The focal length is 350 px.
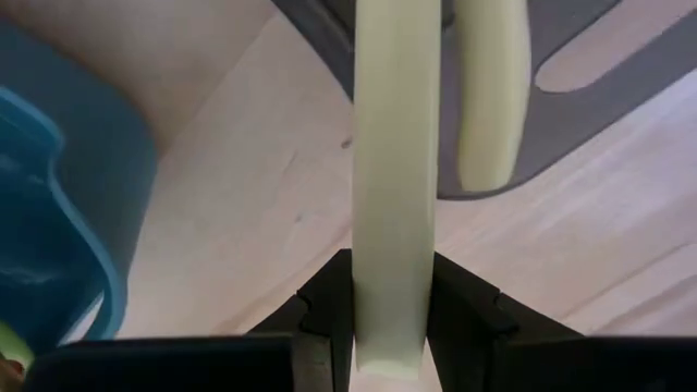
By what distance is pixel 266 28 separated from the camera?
0.13 metres

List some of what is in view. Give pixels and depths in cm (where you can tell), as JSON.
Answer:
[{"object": "grey tub", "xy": [566, 86], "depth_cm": 16.1}, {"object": "pale-handled knife", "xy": [394, 185], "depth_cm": 7.8}, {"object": "teal tub", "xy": [65, 218]}]

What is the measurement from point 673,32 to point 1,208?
11.67 inches

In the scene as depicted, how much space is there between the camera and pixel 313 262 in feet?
0.67

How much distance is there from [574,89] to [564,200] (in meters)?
0.07

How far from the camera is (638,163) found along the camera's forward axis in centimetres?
19.6

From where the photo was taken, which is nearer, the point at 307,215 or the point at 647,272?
the point at 307,215

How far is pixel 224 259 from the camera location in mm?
194

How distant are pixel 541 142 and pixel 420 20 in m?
0.13

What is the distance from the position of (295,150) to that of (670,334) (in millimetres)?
400

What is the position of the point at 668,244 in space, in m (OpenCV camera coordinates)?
(0.223, 0.031, 0.245)

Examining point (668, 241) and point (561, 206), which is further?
point (668, 241)

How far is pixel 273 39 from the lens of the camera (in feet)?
0.43

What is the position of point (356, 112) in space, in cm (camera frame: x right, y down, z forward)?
(0.1, -1.9, 7.8)

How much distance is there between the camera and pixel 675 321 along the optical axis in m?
0.32

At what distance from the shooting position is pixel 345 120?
155mm

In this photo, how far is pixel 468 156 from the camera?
11.4cm
